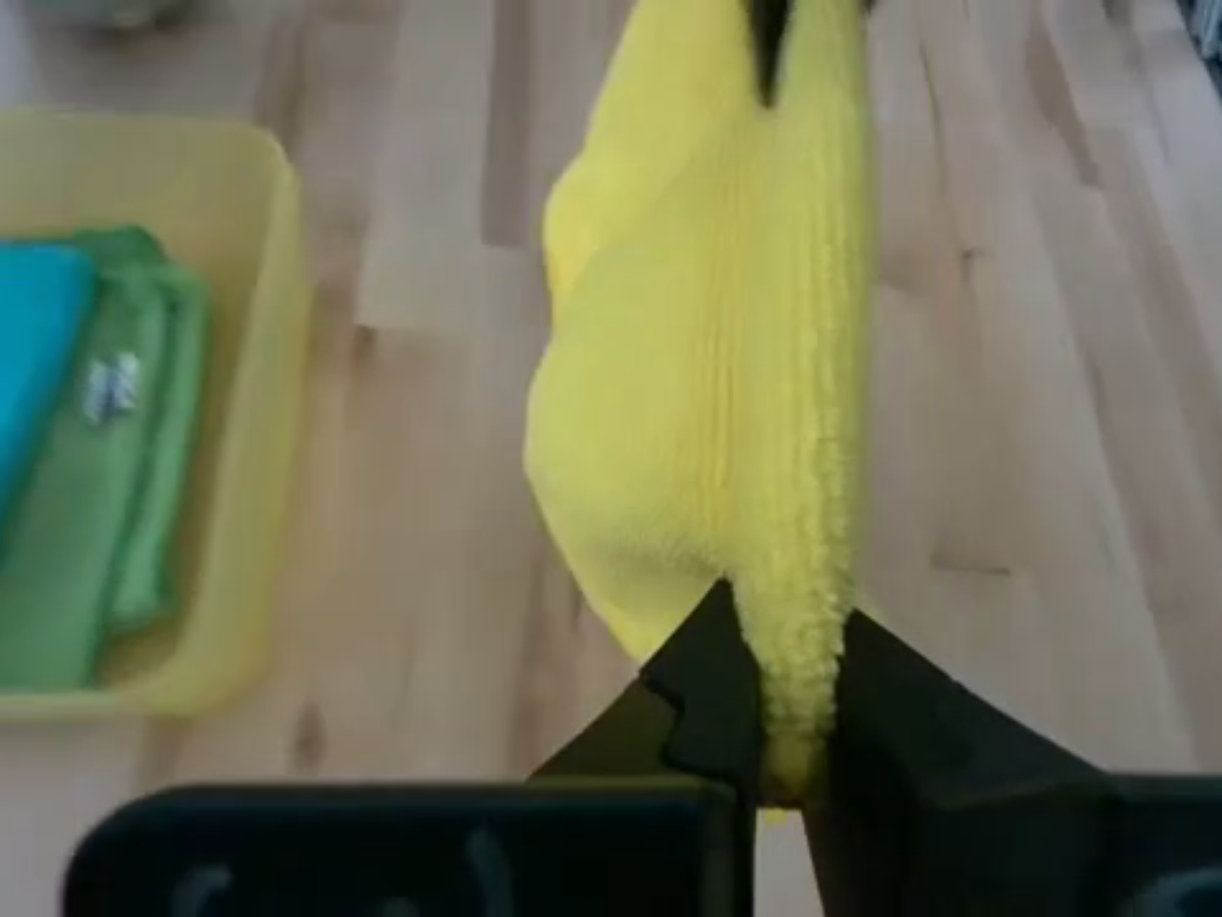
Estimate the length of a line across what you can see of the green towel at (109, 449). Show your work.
Real size ≈ 15.1 cm
Edges: (38, 689), (167, 257)
Size in the image = √((167 − 38)² + (689 − 257)²) = 451 px
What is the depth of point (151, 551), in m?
0.254
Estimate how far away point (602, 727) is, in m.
0.066
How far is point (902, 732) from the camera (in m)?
0.064
